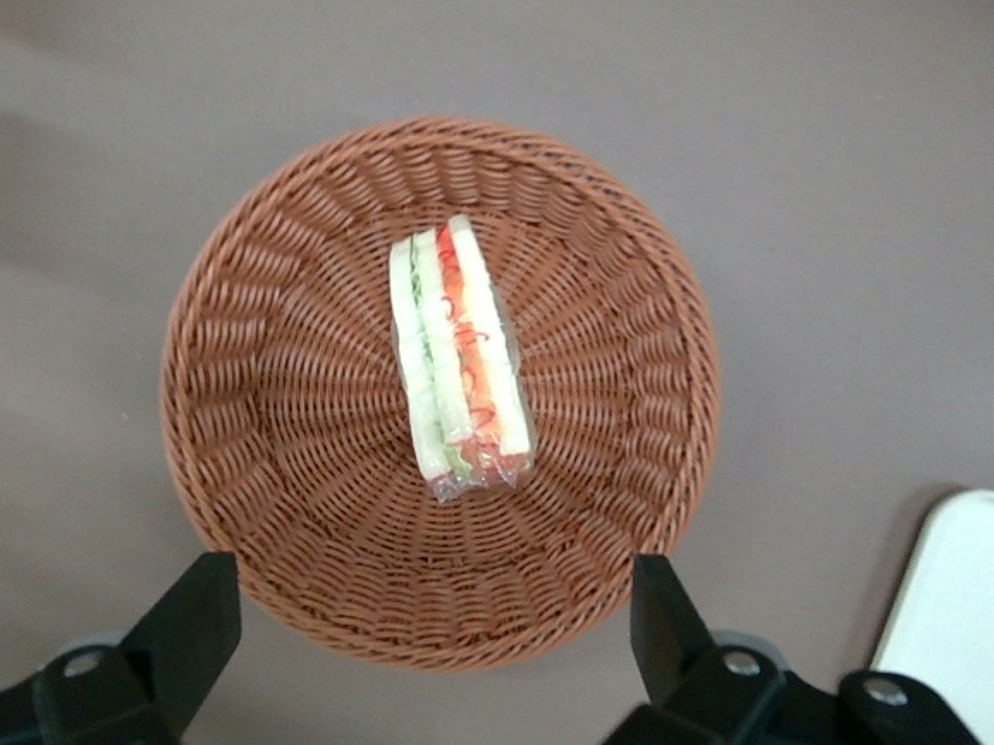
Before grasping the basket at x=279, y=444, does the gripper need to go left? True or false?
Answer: True.
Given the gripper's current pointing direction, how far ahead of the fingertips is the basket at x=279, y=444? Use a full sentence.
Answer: Looking down the gripper's axis, the fingertips are behind the basket at x=279, y=444 by 22.5 cm.
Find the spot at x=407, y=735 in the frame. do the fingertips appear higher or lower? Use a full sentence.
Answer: The fingertips are higher in the frame.
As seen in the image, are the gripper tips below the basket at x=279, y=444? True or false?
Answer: True.
